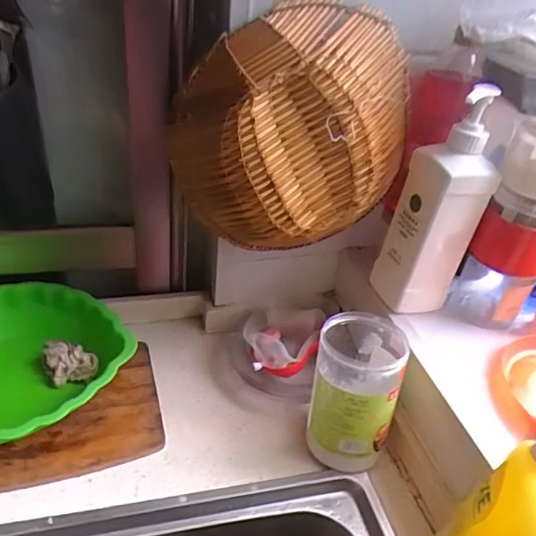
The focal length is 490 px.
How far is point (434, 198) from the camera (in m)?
0.566
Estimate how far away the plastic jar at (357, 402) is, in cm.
59.8
